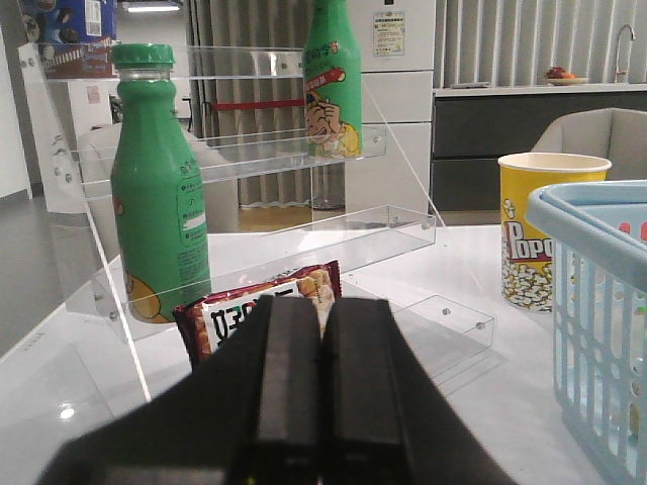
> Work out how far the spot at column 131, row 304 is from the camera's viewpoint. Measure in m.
0.373 m
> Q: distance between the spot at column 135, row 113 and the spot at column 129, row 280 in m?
0.125 m
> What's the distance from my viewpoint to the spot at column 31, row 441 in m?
0.408 m
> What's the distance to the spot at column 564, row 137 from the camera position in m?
1.628 m
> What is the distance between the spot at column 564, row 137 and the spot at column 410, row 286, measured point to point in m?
1.204 m
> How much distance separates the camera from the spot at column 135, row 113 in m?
0.350 m
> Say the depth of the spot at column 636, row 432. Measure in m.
0.307 m
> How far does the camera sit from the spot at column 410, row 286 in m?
0.690 m
